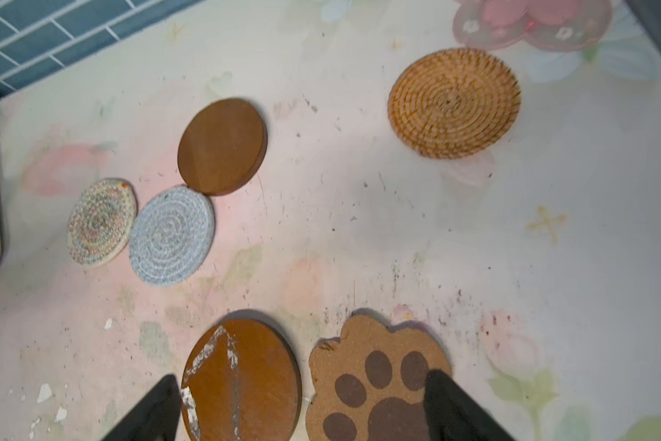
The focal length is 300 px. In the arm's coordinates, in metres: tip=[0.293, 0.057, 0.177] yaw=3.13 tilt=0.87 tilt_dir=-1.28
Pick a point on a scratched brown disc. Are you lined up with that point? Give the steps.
Scratched brown disc: at (239, 376)
Where the gripper would land if lowered straight down: (364, 355)
Offset right in the picture ≈ -0.106 m
Offset up in the picture ≈ -0.017 m
Picture right, in the arm's axes = (cos(yaw), sin(yaw)) = (cos(3.13), sin(3.13)) = (-1.000, 0.012)
Picture up, in the arm's axes = (-sin(yaw), cos(yaw)) = (-0.012, -1.000)
Move = offset right · picture right + offset up · picture up = -0.106 · (-1.000, 0.012) + (-0.017) · (-0.012, -1.000) = (0.106, 0.016) m
Target = tip + move = (0.293, 0.057) + (0.106, 0.016) = (0.399, 0.073) m
Distance to move = √(0.106² + 0.016²) = 0.107 m
Lined up (within 0.02 m)? 0.107 ≥ 0.02, so no
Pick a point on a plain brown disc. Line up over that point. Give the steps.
Plain brown disc: at (225, 138)
Where the gripper would land if lowered straight down: (364, 355)
Offset right in the picture ≈ -0.134 m
Offset up in the picture ≈ 0.206 m
Picture right, in the arm's axes = (cos(yaw), sin(yaw)) = (cos(3.13), sin(3.13)) = (-1.000, 0.012)
Picture up, in the arm's axes = (-sin(yaw), cos(yaw)) = (-0.012, -1.000)
Move = offset right · picture right + offset up · picture up = -0.134 · (-1.000, 0.012) + 0.206 · (-0.012, -1.000) = (0.132, -0.208) m
Target = tip + move = (0.293, 0.057) + (0.132, -0.208) = (0.425, -0.151) m
Distance to move = √(0.132² + (-0.208)²) = 0.246 m
Lined up to begin with (within 0.02 m)? 0.246 ≥ 0.02, so no
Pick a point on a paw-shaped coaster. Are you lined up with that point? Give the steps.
Paw-shaped coaster: at (367, 427)
Where the gripper would land if lowered straight down: (364, 355)
Offset right in the picture ≈ -0.002 m
Offset up in the picture ≈ -0.046 m
Picture right, in the arm's axes = (cos(yaw), sin(yaw)) = (cos(3.13), sin(3.13)) = (-1.000, 0.012)
Picture up, in the arm's axes = (-sin(yaw), cos(yaw)) = (-0.012, -1.000)
Move = offset right · picture right + offset up · picture up = -0.002 · (-1.000, 0.012) + (-0.046) · (-0.012, -1.000) = (0.003, 0.046) m
Target = tip + move = (0.293, 0.057) + (0.003, 0.046) = (0.296, 0.103) m
Distance to move = √(0.003² + 0.046²) = 0.046 m
Lined up (within 0.02 m)? 0.046 ≥ 0.02, so no
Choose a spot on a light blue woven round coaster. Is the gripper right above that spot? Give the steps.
Light blue woven round coaster: at (174, 223)
Where the gripper would land if lowered straight down: (364, 355)
Offset right in the picture ≈ -0.196 m
Offset up in the picture ≈ 0.123 m
Picture right, in the arm's axes = (cos(yaw), sin(yaw)) = (cos(3.13), sin(3.13)) = (-1.000, 0.012)
Picture up, in the arm's axes = (-sin(yaw), cos(yaw)) = (-0.012, -1.000)
Move = offset right · picture right + offset up · picture up = -0.196 · (-1.000, 0.012) + 0.123 · (-0.012, -1.000) = (0.195, -0.125) m
Target = tip + move = (0.293, 0.057) + (0.195, -0.125) = (0.488, -0.068) m
Distance to move = √(0.195² + (-0.125)²) = 0.232 m
Lined up (within 0.02 m)? 0.232 ≥ 0.02, so no
